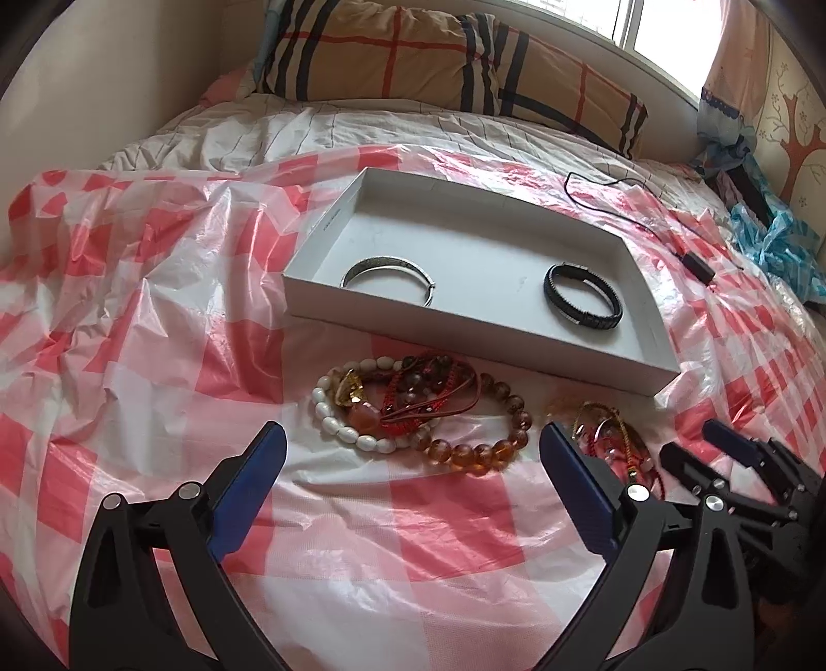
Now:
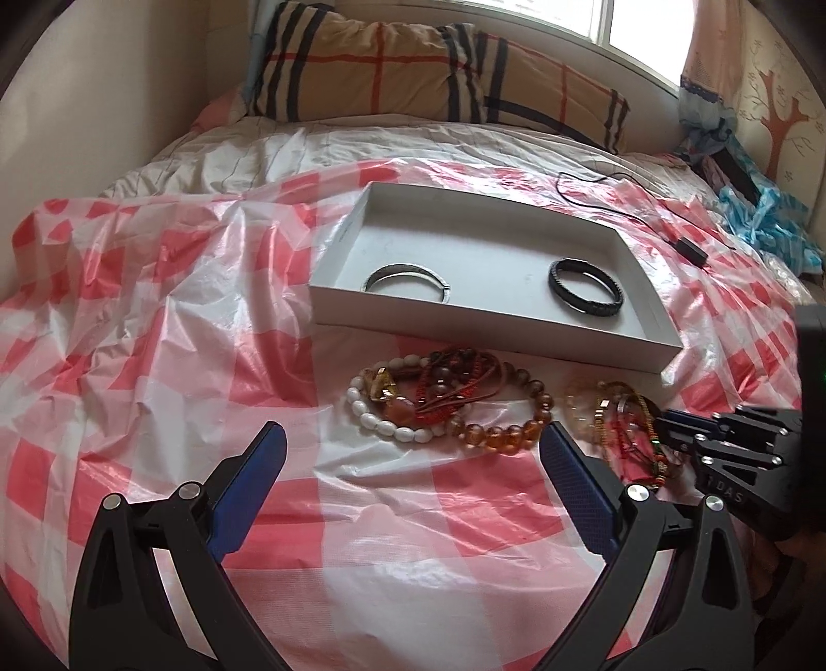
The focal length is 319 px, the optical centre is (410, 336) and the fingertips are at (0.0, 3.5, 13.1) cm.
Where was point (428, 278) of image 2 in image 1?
[414, 274]
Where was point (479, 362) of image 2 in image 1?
[455, 372]
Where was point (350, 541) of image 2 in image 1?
[297, 551]
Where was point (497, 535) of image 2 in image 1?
[451, 561]
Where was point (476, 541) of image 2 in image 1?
[427, 565]
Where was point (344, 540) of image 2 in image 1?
[290, 549]
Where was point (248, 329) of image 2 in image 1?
[221, 316]
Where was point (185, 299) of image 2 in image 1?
[160, 283]
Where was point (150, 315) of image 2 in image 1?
[128, 296]
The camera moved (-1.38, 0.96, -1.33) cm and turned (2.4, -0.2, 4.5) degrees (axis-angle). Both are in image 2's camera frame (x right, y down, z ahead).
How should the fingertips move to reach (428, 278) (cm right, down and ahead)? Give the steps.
Same point in image 1: (414, 274)
Lens distortion: small
Corrected for the turn = (414, 274) rotated by (-2.4, 0.2, -4.5) degrees = (411, 288)
Disparity in x = 411 - 428 = -17 px
Pixels from centre = 411 - 410 = 1 px
Depth = (focal length * move right - pixels from centre * move ahead) / disparity = (319 * (-1.38) - 1 * (-1.33)) / (-17) = (-440.22 - (-1.33)) / (-17) = -438.89 / (-17) = 25.8 cm
Right of the camera = (x - centre x) * depth / focal length = (428 - 410) * 25.8 / 319 = 1.5 cm
Down from the camera = (y - centre y) * depth / focal length = (278 - 336) * 25.8 / 319 = -4.7 cm
Offset = (right, down, depth) - fingertips = (1.5, -4.7, 25.8) - (0.0, 3.5, 13.1) = (1.5, -8.2, 12.7) cm
Between the fingers? no
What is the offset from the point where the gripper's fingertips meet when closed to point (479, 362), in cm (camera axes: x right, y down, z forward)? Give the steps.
Same point in image 1: (455, 372)
Lens distortion: small
Corrected for the turn = (455, 372) rotated by (-2.4, 0.2, -4.5) degrees = (460, 382)
Disparity in y = 382 - 362 = 20 px
Pixels from centre = 382 - 336 = 46 px
Depth = (focal length * move down - pixels from centre * move ahead) / disparity = (319 * 0.96 - 46 * (-1.33)) / 20 = (306.24 - (-61.18)) / 20 = 367.42 / 20 = 18.4 cm
Right of the camera ≈ 4.1 cm
Down from the camera ≈ 1.6 cm
Offset = (right, down, depth) - fingertips = (4.1, 1.6, 18.4) - (0.0, 3.5, 13.1) = (4.1, -1.9, 5.3) cm
Between the fingers? no
